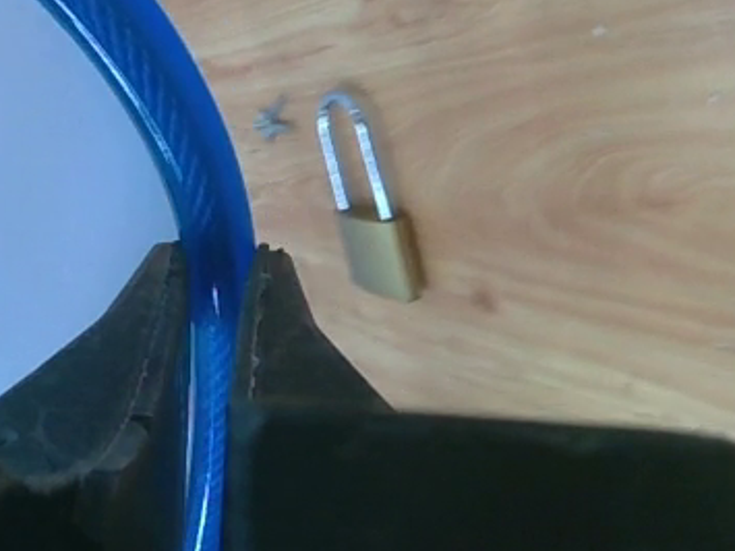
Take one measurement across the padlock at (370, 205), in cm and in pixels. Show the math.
Real size ~ 11.3 cm
Opposite edges: (343, 91), (392, 297)
Size in pixels = sqrt((392 - 343)**2 + (297 - 91)**2) = 212 px
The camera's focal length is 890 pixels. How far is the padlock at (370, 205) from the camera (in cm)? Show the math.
Depth = focal length * real size / size in pixels = 890 * 11.3 / 212 = 47.4 cm
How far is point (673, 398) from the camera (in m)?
0.343
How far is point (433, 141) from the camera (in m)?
0.422
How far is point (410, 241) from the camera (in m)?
0.468
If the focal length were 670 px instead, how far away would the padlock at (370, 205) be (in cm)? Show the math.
Depth = focal length * real size / size in pixels = 670 * 11.3 / 212 = 35.7 cm
